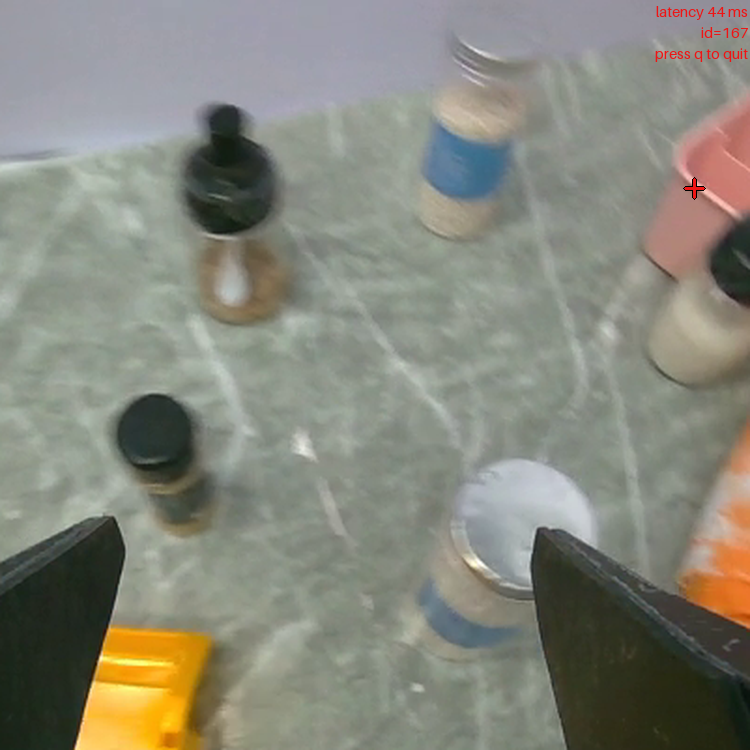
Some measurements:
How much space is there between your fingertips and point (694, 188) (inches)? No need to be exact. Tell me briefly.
Distance is 17 in.
